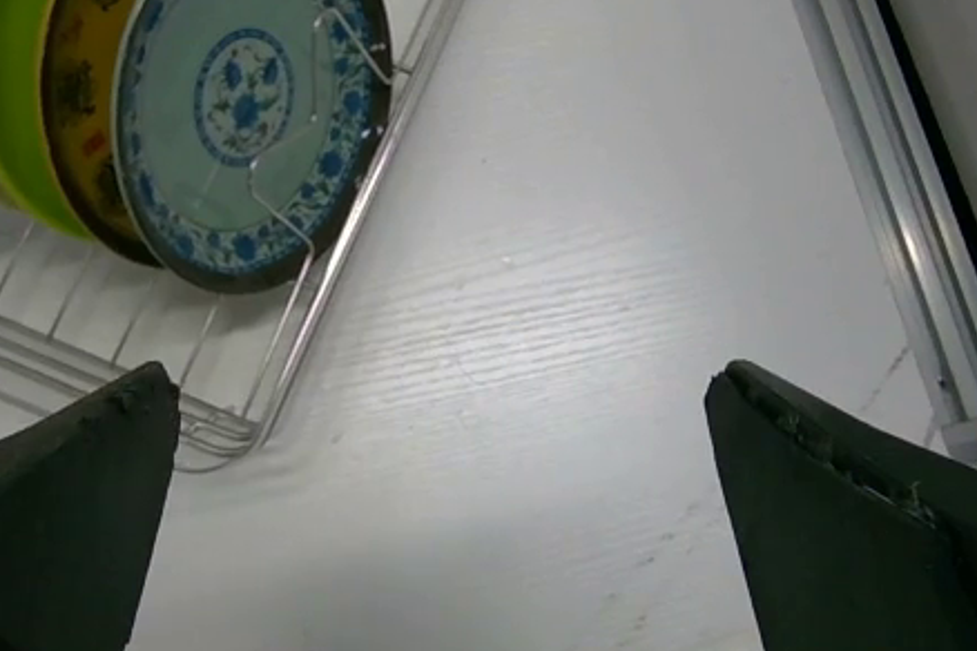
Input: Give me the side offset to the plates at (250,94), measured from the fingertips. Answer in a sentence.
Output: The left-right offset of the plates at (250,94) with respect to the end effector is 0.071 m to the left.
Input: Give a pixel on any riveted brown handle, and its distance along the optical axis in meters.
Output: I can't see the riveted brown handle here.
